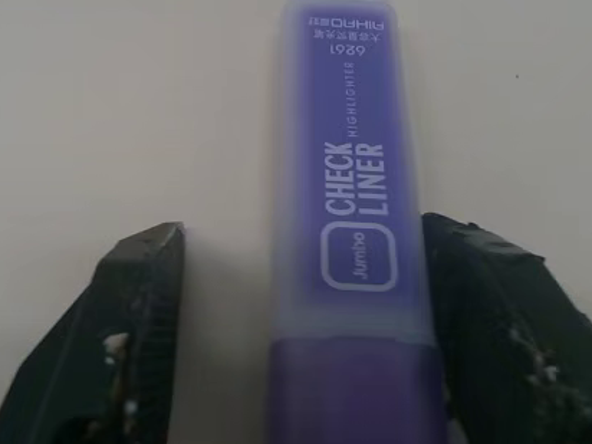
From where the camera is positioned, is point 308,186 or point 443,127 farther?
point 443,127

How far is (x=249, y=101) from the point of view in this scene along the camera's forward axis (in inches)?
4.90

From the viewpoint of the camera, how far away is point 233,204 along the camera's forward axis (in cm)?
11.2

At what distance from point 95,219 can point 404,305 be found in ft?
0.193

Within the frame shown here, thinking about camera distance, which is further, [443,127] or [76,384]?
[443,127]

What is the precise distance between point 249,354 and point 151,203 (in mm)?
35

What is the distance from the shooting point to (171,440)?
0.087m

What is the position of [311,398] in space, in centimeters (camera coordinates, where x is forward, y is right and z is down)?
(7.9, 0.2, 2.4)

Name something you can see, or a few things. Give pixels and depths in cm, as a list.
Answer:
- purple marker [352, 217]: 9.1 cm

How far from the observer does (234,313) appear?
3.96 inches

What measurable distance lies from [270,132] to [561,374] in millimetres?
75

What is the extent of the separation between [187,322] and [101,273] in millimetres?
24

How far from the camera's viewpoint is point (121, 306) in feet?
0.235

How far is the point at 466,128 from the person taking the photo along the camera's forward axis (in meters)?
0.127

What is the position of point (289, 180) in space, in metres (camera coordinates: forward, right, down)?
(0.097, -0.001, -0.007)

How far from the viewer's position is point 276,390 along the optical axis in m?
0.082

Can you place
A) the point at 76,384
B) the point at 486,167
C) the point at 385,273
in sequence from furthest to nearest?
1. the point at 486,167
2. the point at 385,273
3. the point at 76,384

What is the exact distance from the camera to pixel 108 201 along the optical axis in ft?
0.351
